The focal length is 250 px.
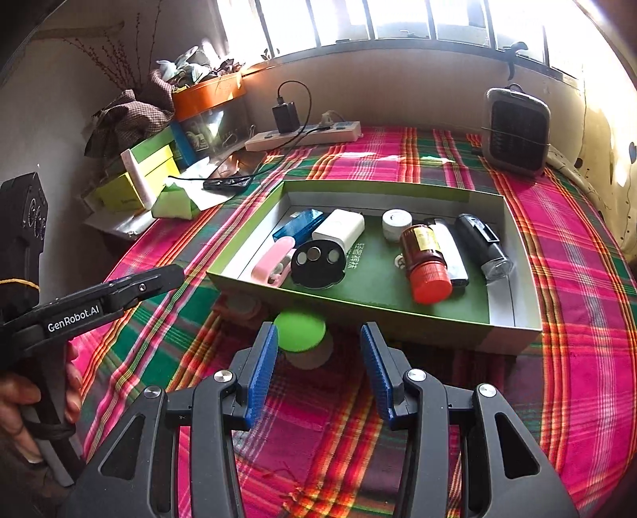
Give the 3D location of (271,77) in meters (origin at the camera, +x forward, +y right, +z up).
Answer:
(0.510, -0.124, 0.518)

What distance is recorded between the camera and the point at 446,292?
0.485 ft

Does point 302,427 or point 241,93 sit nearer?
point 302,427

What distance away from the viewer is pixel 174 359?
6.75 inches

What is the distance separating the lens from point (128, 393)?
150 mm

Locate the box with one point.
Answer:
(358, 307)

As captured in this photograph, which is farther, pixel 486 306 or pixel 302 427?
pixel 486 306

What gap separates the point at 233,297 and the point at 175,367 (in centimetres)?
8.1

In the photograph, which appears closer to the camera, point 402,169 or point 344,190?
point 344,190

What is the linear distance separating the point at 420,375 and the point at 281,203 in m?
0.236

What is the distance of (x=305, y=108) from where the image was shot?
1.801 feet

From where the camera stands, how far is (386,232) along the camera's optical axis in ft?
0.695

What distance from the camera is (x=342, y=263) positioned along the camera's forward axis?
0.184m

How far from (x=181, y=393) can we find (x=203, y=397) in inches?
0.57

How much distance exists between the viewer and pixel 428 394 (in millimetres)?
65

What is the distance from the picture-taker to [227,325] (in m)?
0.188

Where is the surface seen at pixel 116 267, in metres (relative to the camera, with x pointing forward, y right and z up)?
(0.302, -0.329, 0.000)

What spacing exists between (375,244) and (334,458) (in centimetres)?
17.5
